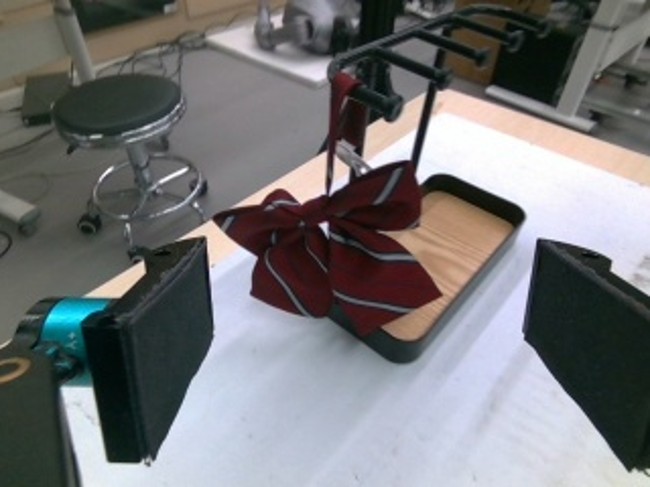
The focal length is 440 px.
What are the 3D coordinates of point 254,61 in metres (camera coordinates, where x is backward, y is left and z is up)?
(-2.267, 0.362, 0.937)

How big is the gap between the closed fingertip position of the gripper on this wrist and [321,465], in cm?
20.0

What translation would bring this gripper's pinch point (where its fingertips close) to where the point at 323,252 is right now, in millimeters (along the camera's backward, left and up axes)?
(-170, 10, 2)

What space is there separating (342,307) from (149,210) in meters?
1.206

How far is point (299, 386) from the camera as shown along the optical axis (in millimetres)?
305

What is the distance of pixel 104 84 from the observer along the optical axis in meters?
1.133

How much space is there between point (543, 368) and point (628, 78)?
2.539 metres

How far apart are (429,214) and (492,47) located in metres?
1.930

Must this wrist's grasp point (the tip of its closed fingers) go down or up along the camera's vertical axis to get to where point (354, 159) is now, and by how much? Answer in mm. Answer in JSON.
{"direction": "up", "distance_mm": 55}

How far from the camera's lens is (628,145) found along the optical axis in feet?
5.994

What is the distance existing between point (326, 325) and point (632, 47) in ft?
7.561

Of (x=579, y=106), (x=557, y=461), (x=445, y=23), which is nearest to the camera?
(x=557, y=461)

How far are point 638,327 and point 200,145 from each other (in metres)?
1.794

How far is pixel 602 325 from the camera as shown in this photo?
0.254ft

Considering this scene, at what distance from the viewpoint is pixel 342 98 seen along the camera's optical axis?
220 mm

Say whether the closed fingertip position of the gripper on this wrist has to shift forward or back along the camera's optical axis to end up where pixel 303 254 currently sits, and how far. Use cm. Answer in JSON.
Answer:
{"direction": "forward", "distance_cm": 17.4}

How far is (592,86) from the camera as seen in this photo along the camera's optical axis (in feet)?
7.141

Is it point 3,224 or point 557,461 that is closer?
point 557,461

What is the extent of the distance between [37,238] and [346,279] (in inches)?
54.12

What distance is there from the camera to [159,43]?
241.3cm

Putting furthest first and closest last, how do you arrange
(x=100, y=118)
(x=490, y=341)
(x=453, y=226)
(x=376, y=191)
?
(x=100, y=118) > (x=453, y=226) > (x=490, y=341) > (x=376, y=191)

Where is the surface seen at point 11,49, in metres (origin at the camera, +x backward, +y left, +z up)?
(-1.450, 1.041, 0.643)

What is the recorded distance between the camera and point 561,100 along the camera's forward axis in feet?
6.262

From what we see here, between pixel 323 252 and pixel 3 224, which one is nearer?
pixel 323 252

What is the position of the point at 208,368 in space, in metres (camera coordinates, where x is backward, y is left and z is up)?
(-0.313, 0.083, -0.089)

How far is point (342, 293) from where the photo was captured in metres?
0.289

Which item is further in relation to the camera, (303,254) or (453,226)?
(453,226)
